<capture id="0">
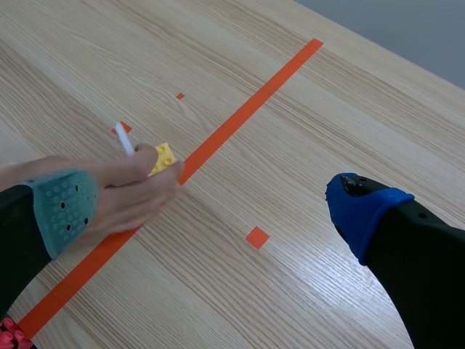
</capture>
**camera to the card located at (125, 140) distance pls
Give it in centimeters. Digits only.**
35.1

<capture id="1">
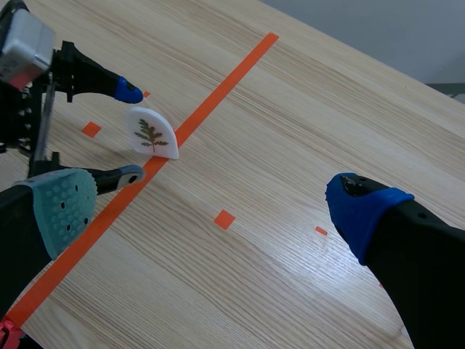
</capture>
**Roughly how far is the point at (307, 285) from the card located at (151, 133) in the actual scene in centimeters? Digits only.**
24.6

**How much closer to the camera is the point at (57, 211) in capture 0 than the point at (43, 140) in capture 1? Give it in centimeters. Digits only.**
14.9

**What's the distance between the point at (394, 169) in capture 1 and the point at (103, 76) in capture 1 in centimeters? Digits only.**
39.1

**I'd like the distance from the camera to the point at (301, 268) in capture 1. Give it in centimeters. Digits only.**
32.8

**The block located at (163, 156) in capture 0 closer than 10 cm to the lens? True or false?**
false

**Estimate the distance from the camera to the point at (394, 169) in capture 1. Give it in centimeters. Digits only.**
40.1

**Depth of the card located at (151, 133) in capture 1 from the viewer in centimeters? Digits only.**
32.1

